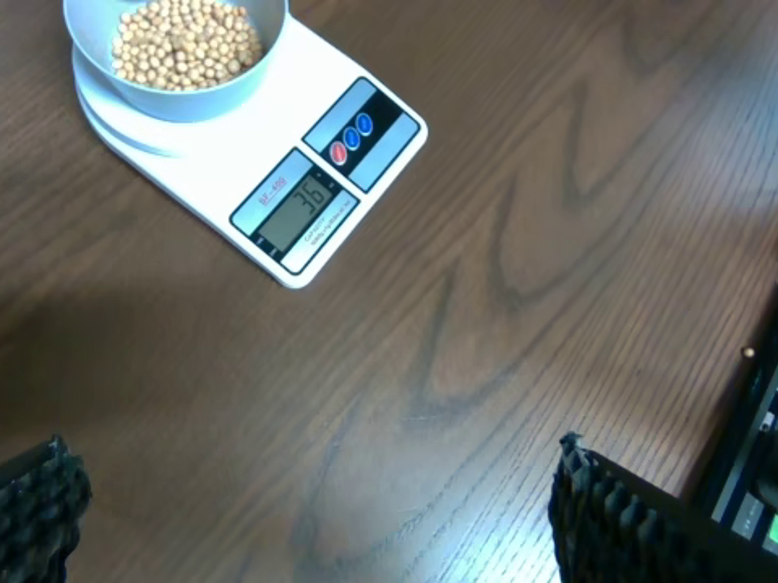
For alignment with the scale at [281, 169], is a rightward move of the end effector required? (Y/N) N.
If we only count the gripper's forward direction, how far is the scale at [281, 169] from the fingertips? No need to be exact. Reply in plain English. The forward distance from the fingertips along the tool axis to the scale at [281, 169] is 264 mm.
